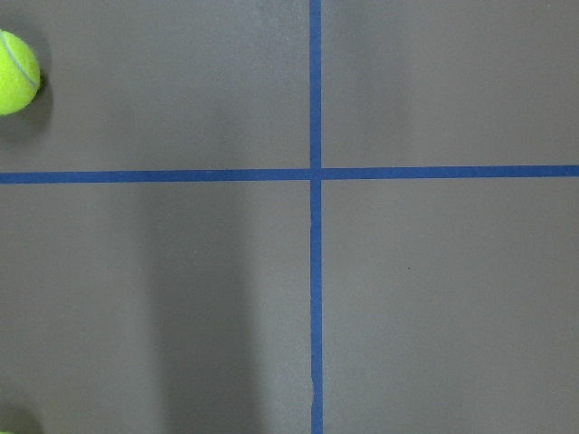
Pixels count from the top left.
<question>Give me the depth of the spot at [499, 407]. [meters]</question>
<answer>0.369 meters</answer>
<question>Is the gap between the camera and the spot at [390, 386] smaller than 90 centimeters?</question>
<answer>yes</answer>
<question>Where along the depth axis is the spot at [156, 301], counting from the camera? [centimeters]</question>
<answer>37.3 centimeters</answer>
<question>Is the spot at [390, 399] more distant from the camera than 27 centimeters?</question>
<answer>yes</answer>
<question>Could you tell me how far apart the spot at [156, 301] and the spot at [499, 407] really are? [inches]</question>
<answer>12.6 inches</answer>
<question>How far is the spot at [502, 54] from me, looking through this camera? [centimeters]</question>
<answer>36.1 centimeters</answer>
